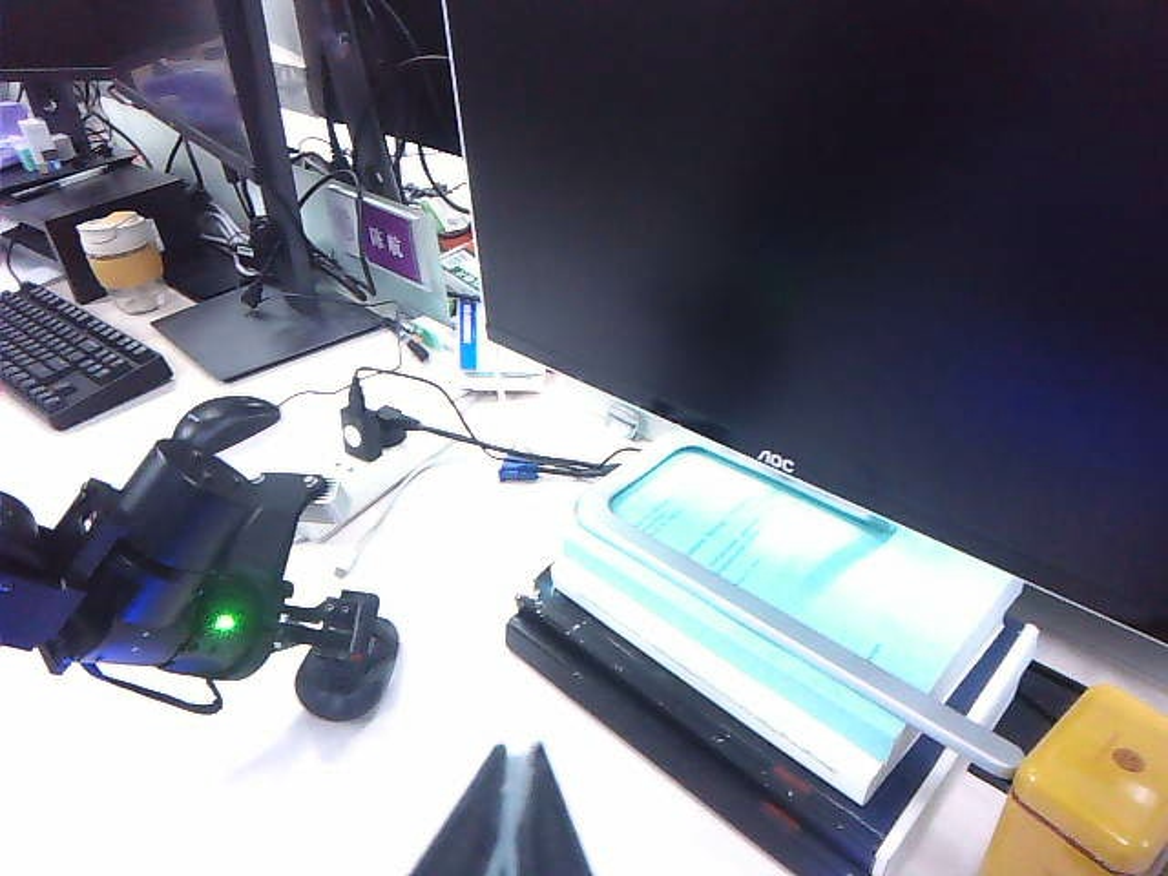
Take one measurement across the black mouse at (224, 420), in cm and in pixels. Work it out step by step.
Real size ≈ 5.5 cm
Edge pixels: (215, 399), (235, 444)
Apparent size = √((235 − 215)² + (444 − 399)²) = 49 px
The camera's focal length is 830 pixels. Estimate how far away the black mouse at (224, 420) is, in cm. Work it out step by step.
Depth = focal length × real size ÷ apparent size = 830 × 5.5 ÷ 49 = 93.2 cm
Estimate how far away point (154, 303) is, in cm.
117.8
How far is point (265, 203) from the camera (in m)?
0.96
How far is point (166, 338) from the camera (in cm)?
108.9
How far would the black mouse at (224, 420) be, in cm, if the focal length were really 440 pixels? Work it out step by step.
Depth = focal length × real size ÷ apparent size = 440 × 5.5 ÷ 49 = 49.4 cm
